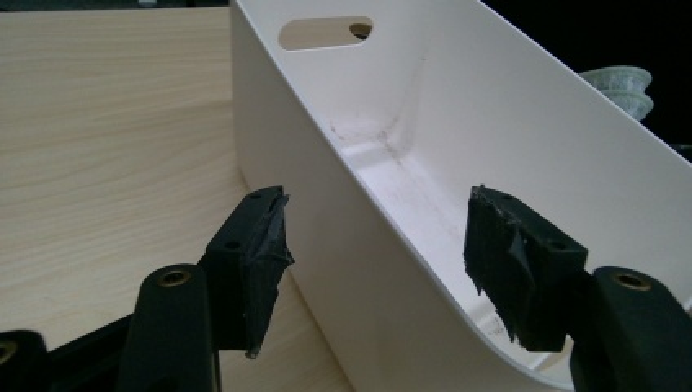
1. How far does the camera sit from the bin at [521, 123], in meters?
Approximately 0.27 meters.
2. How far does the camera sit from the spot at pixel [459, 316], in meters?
Approximately 0.10 meters.
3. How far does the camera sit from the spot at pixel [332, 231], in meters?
Approximately 0.18 meters.
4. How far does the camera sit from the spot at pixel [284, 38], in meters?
Approximately 0.45 meters.
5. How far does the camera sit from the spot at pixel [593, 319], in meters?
Approximately 0.06 meters.
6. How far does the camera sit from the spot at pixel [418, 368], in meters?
Approximately 0.14 meters.
